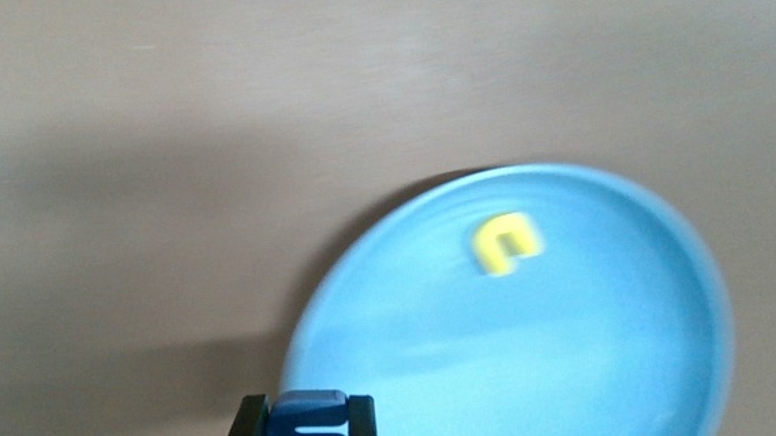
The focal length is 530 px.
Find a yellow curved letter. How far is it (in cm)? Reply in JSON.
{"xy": [503, 243], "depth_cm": 22.9}
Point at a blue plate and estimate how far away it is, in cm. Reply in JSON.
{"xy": [613, 365], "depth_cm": 25.1}
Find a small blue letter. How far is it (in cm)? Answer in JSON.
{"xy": [308, 424], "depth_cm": 14.3}
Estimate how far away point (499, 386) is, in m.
0.245
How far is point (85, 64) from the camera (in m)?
0.197
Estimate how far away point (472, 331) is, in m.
0.238
